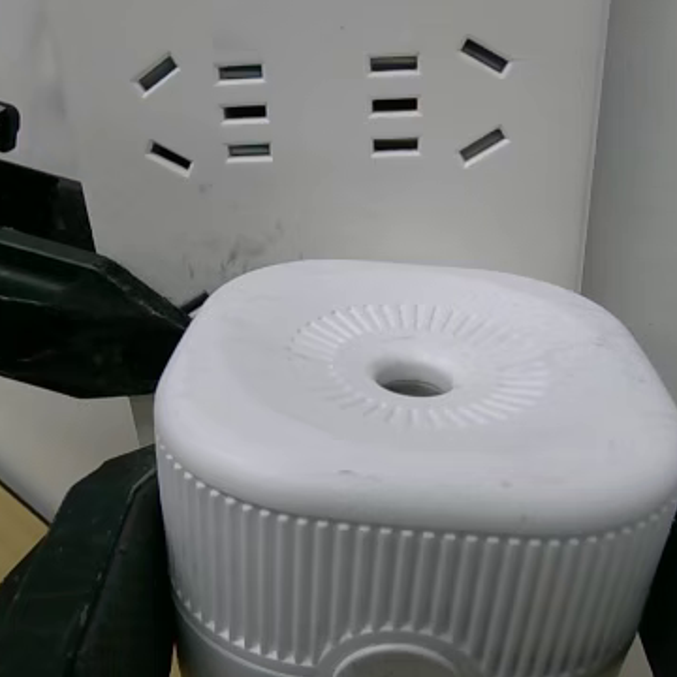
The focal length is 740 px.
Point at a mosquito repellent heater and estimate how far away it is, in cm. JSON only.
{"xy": [418, 474], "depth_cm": 6.6}
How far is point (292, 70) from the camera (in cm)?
11.4
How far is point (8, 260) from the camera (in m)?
0.13
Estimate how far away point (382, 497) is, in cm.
6.5
